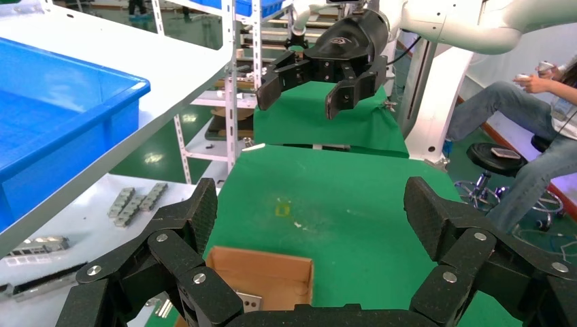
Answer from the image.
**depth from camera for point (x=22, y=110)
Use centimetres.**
39.3 centimetres

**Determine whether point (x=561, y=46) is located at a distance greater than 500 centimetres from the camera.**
no

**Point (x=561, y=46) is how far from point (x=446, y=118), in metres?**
1.315 metres

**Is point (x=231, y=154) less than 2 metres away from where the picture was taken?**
yes

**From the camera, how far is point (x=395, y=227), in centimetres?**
65.3 centimetres

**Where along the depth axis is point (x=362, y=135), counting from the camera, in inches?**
55.8 inches

